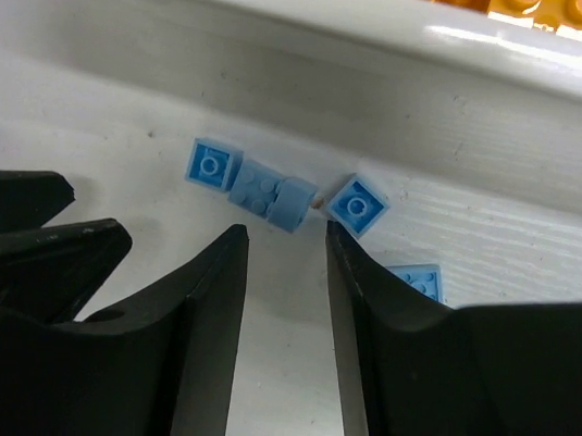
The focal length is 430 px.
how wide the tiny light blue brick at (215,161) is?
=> 17mm
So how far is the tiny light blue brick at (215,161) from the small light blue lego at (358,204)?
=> 52mm
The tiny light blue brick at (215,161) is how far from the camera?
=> 152mm
